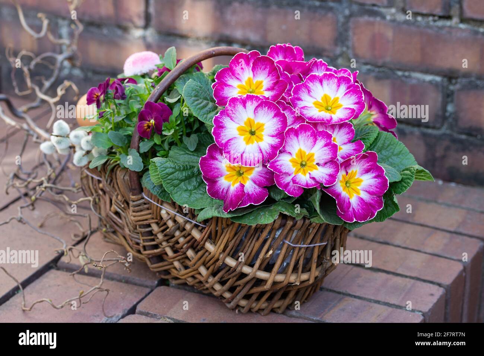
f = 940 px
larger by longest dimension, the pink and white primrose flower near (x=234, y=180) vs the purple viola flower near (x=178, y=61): The pink and white primrose flower.
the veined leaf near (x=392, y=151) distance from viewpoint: 83cm.
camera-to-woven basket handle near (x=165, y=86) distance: 81cm.
